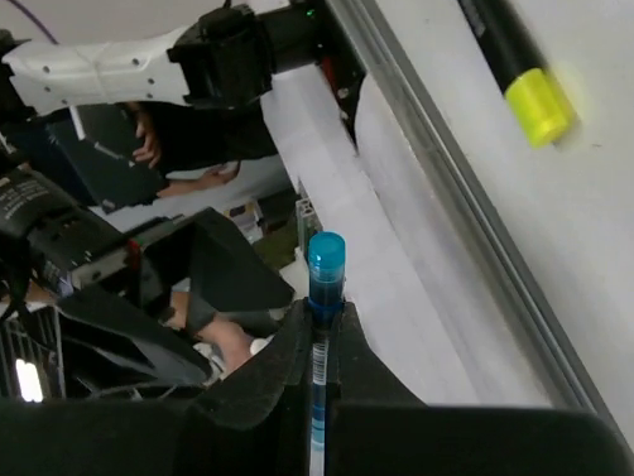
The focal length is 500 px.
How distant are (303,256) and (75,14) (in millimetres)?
630

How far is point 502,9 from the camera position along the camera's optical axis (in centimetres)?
24.9

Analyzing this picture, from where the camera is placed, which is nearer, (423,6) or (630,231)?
(630,231)

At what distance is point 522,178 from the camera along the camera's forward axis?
0.294 meters

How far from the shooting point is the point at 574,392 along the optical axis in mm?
320

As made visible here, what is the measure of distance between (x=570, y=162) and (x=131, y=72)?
41.1cm

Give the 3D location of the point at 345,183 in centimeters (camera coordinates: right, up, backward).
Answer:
(4.0, 7.5, -68.7)

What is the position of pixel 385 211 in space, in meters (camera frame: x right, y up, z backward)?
(0.077, 0.029, -0.552)

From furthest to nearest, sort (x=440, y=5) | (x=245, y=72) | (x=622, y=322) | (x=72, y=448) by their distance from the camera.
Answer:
1. (x=245, y=72)
2. (x=440, y=5)
3. (x=622, y=322)
4. (x=72, y=448)

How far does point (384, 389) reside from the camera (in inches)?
3.20

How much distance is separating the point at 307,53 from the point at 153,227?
307mm

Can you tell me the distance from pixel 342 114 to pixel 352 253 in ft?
0.881

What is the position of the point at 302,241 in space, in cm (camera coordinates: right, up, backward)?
(-3.1, -0.9, -110.3)

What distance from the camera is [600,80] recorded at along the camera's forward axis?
0.212 m

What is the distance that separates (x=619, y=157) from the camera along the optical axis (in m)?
0.217

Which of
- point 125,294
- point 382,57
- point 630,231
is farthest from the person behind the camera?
point 382,57

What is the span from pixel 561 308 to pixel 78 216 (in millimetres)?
304

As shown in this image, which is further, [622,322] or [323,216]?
[323,216]

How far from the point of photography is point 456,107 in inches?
13.35

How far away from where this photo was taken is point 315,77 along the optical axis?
0.644 m

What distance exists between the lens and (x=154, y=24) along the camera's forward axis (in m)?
0.805

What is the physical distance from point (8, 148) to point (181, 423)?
39.1 centimetres

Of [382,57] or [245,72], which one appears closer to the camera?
[382,57]
